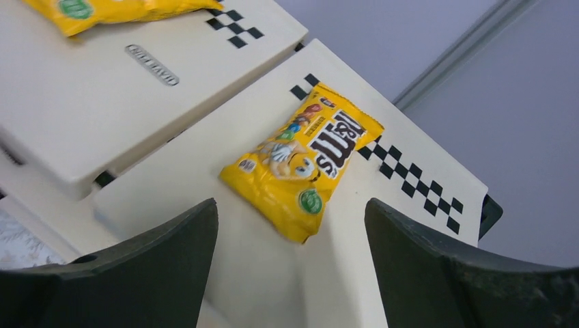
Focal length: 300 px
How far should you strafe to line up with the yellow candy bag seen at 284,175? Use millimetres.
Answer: left: 4
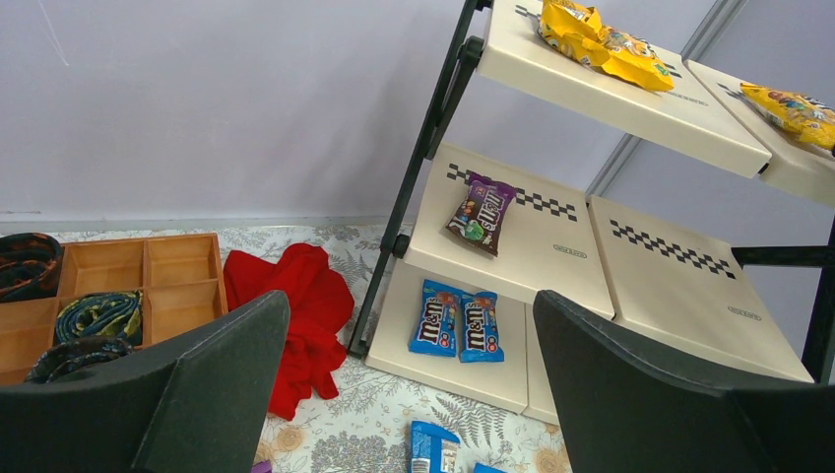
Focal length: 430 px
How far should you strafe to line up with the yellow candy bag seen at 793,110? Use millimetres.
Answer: right: 339
